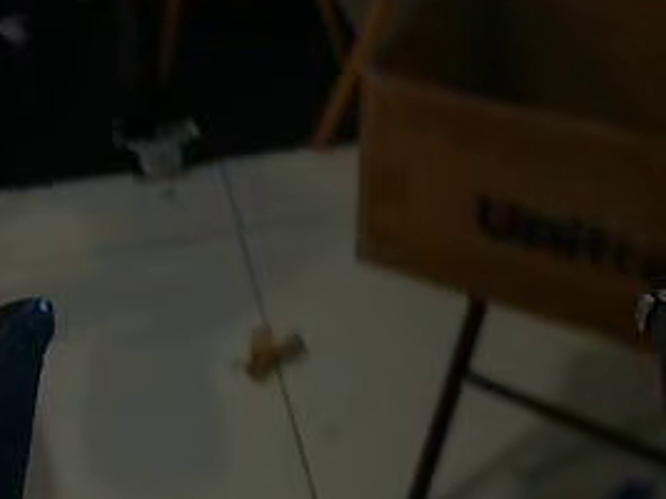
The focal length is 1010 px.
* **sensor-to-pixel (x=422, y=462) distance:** 983 millimeters.
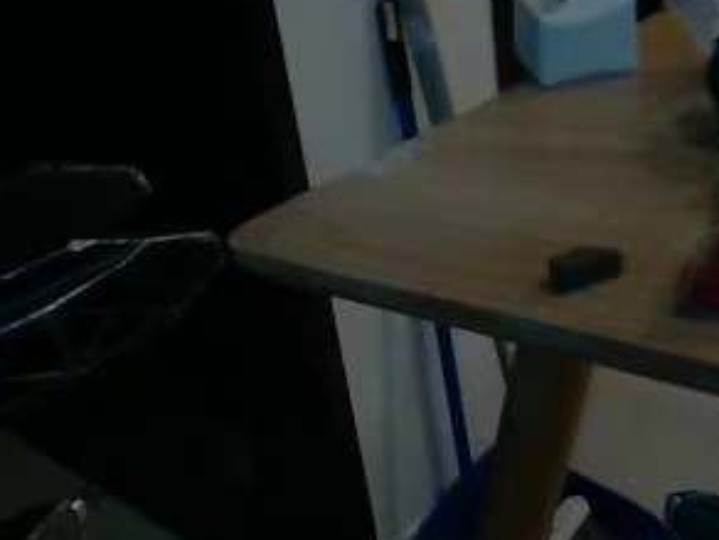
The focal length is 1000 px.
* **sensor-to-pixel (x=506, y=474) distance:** 620 millimeters.
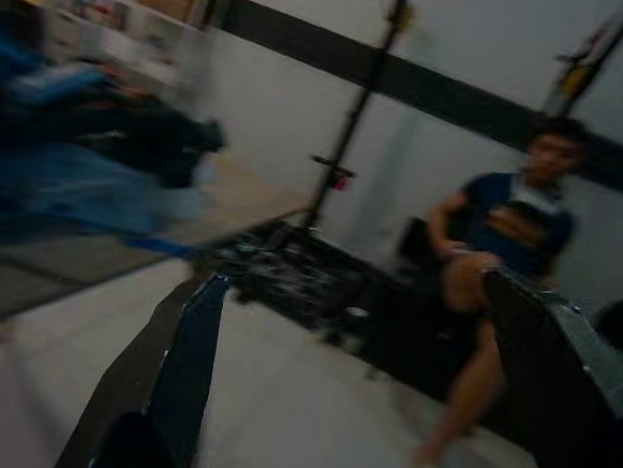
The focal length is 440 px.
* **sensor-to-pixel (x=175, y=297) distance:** 92 millimeters.
